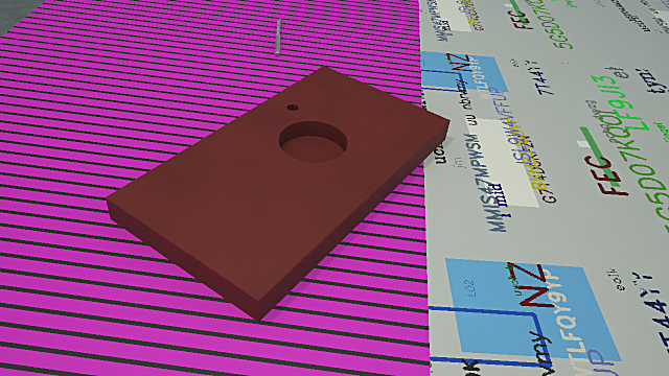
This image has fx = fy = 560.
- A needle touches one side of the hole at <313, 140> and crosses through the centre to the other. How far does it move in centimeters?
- 4.4 centimeters
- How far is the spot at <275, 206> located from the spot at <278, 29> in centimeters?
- 24.3 centimeters
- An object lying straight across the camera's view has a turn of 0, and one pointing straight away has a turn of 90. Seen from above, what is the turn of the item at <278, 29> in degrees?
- 88°
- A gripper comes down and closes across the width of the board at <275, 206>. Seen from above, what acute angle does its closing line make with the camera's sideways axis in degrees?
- 31°
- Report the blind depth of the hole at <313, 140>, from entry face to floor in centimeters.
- 1.2 centimeters
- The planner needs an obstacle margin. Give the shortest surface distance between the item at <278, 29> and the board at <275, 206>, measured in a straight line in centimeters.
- 5.3 centimeters
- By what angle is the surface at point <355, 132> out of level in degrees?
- 0°
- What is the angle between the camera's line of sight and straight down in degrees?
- 49°
